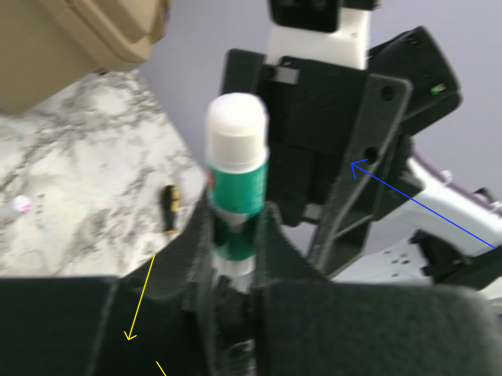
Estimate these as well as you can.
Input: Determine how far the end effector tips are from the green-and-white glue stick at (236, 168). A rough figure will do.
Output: 0.04 meters
